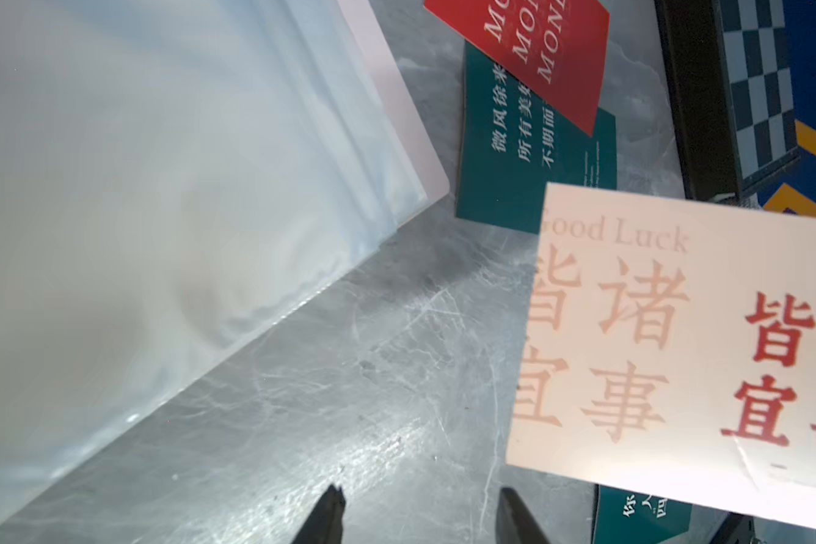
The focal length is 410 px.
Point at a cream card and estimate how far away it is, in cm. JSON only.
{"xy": [742, 367], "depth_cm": 12.7}
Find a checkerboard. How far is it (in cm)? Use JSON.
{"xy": [746, 49], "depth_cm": 33.8}
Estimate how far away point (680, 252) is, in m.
0.129
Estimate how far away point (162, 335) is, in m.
0.144
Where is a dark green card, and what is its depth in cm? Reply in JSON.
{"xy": [526, 148], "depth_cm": 24.7}
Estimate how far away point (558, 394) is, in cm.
13.3
